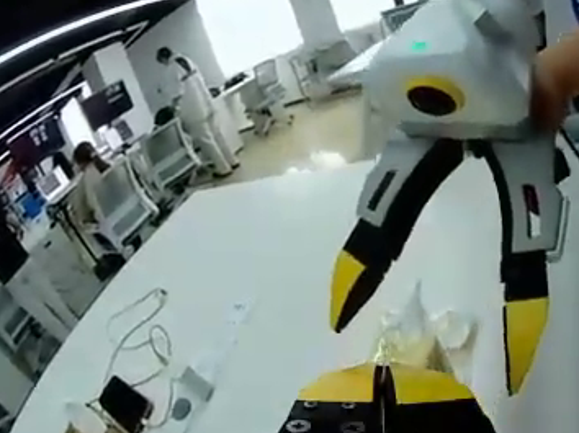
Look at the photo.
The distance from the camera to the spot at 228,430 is forty centimetres.
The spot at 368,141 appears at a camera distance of three hundred three centimetres.
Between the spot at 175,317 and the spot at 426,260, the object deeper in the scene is the spot at 175,317.
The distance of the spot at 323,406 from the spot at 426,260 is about forty-six centimetres.
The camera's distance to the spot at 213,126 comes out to three hundred sixty-seven centimetres.
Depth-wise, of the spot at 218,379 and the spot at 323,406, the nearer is the spot at 323,406.
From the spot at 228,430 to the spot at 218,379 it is nine centimetres.
